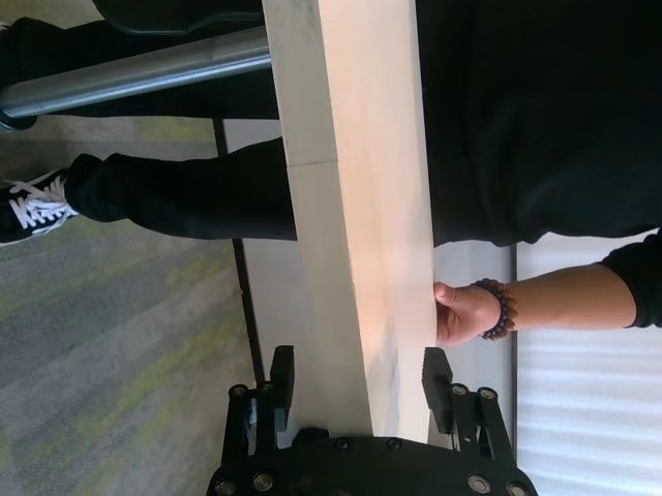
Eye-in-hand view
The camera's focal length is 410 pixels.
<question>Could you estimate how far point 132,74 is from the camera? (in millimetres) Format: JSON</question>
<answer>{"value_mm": 318}</answer>
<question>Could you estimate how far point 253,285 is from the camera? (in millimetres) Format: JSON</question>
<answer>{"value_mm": 1624}</answer>
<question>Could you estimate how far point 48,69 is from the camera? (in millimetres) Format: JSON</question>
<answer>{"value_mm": 656}</answer>
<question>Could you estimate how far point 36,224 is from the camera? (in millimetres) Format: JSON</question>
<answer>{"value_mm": 764}</answer>
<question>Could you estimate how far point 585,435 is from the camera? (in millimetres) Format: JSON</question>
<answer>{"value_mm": 1384}</answer>
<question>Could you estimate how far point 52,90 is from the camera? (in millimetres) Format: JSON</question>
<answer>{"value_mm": 340}</answer>
